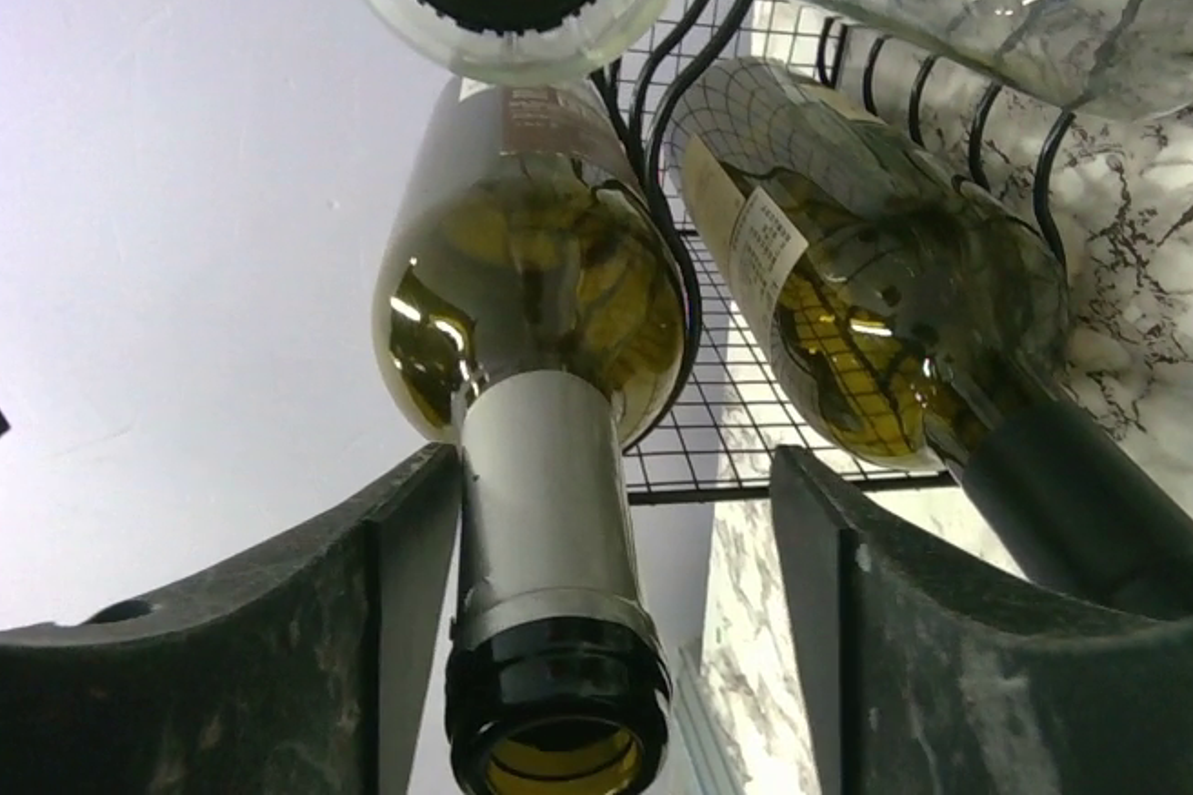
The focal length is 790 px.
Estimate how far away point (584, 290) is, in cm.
16.2
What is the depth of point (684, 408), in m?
0.572
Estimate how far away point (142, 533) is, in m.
0.541
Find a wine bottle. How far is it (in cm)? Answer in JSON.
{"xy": [895, 281], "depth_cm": 18.6}
